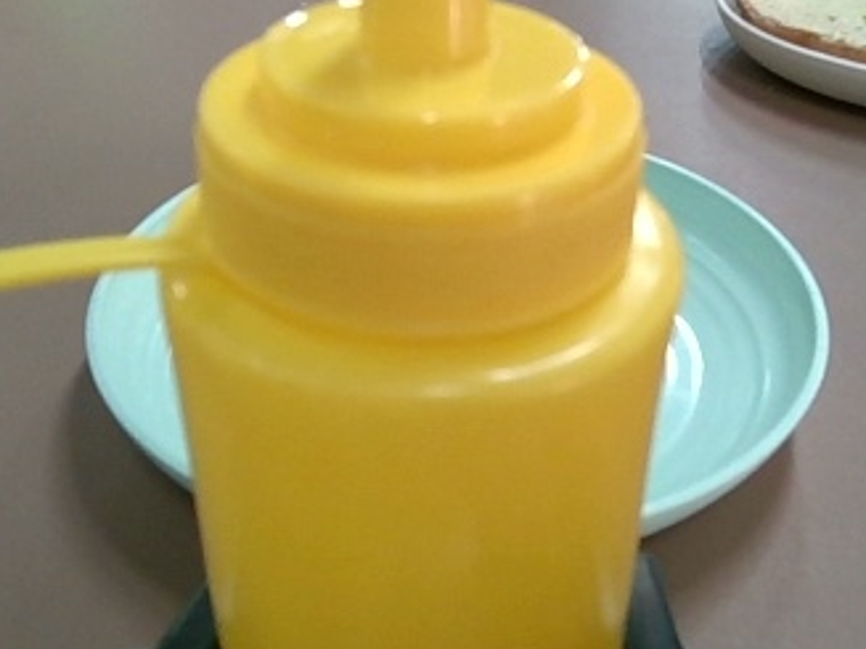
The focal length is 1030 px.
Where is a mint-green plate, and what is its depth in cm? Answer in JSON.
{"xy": [750, 345], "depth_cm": 28.7}
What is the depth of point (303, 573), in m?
0.085
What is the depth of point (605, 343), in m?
0.080
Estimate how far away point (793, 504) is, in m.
0.253
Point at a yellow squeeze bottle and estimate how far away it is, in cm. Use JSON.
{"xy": [427, 274], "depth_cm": 7.1}
